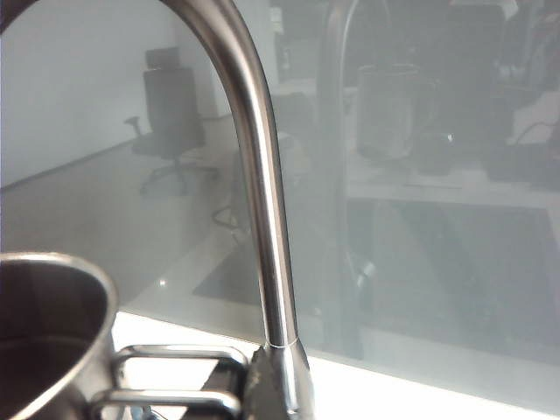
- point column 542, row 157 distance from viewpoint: 9.7 inches
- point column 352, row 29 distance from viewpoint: 10.1 inches
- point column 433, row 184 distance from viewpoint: 10.9 inches
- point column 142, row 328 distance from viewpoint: 17.9 inches
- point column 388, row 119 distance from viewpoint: 10.7 inches
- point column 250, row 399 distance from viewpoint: 3.1 inches
